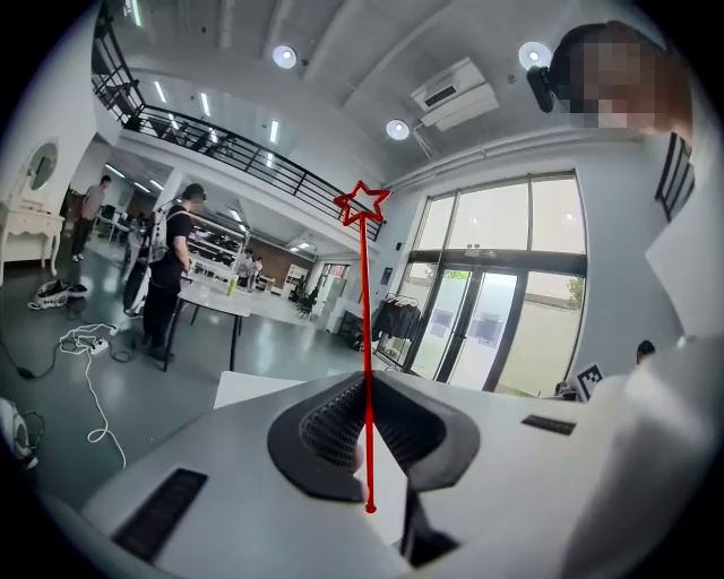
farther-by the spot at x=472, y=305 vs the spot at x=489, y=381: 0.61 m
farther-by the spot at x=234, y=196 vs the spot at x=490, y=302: 0.86 m
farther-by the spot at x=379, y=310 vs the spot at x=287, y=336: 0.55 m
